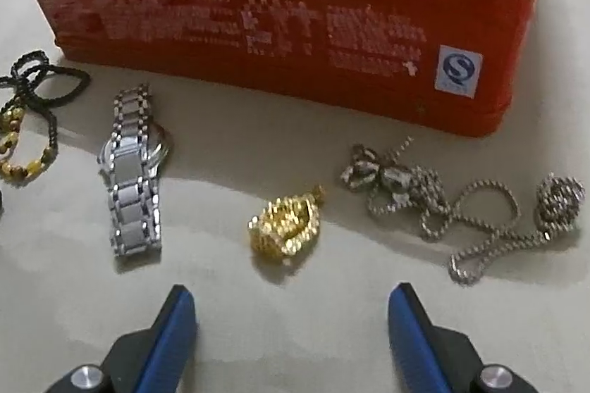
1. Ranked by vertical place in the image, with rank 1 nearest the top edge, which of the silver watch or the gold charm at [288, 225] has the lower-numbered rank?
the silver watch
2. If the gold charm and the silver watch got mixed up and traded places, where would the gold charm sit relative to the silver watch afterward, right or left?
left
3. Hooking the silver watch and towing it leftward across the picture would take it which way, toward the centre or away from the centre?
away from the centre
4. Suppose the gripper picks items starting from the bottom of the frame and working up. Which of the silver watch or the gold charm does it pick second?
the silver watch
